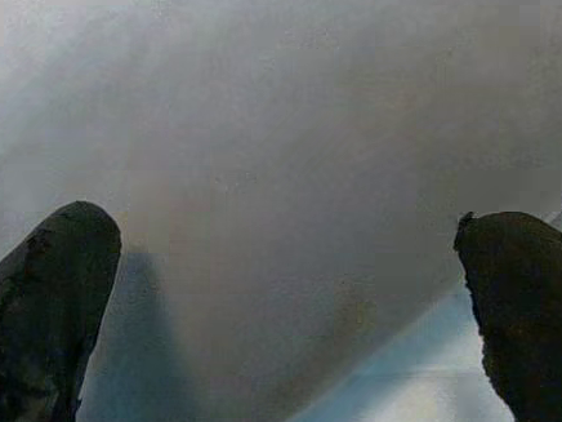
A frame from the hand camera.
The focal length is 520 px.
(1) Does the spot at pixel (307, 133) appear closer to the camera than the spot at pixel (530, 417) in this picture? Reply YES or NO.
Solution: NO
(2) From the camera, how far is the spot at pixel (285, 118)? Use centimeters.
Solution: about 13.9 centimeters
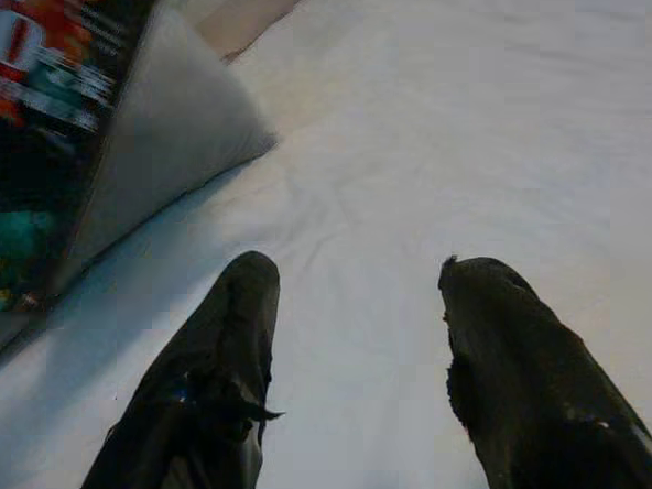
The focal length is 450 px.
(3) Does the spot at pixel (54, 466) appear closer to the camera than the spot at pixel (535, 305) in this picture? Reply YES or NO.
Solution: NO
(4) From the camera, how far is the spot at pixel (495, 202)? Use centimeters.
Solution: about 33.5 centimeters
